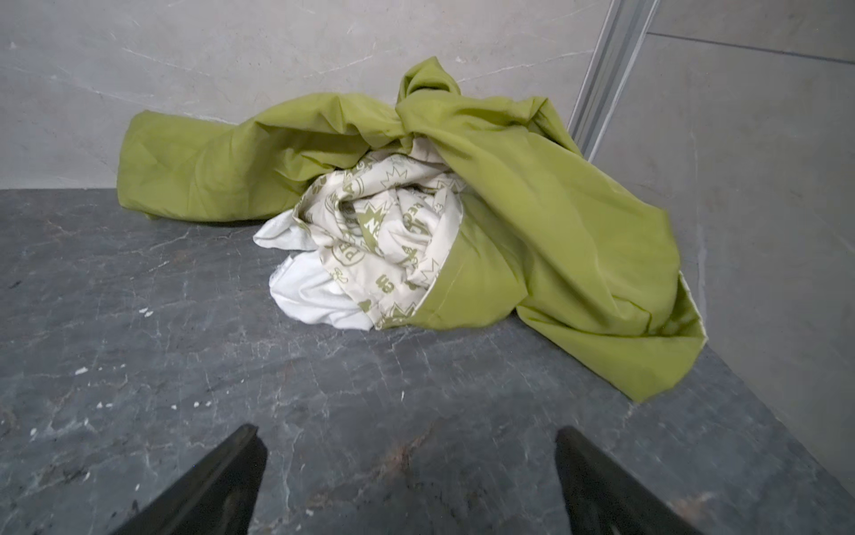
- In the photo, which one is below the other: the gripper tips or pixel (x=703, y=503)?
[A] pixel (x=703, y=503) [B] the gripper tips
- [A] pixel (x=703, y=503)
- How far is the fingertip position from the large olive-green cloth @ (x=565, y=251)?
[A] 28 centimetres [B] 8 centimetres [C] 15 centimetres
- [C] 15 centimetres
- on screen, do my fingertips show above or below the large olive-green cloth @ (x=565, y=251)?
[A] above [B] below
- [B] below
